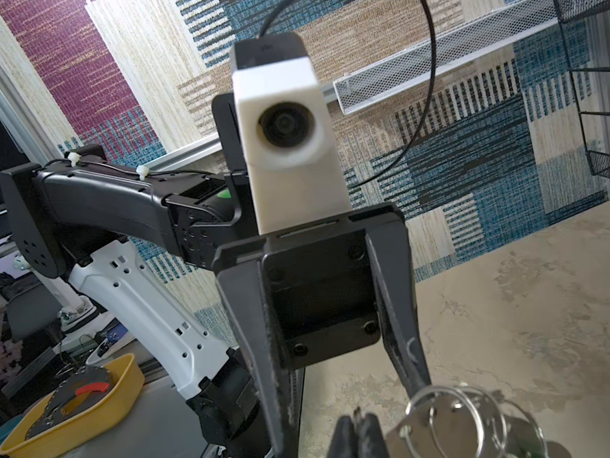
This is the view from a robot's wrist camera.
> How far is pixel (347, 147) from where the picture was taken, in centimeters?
Depth: 67.6 cm.
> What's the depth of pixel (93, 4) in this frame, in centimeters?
Somewhere near 64.0 cm.
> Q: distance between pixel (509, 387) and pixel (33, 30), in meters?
Best guess: 0.906 m.
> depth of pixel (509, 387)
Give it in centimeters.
It's 39.1 cm away.
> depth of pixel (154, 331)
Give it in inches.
It's 17.4 in away.
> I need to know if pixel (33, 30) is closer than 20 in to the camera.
No
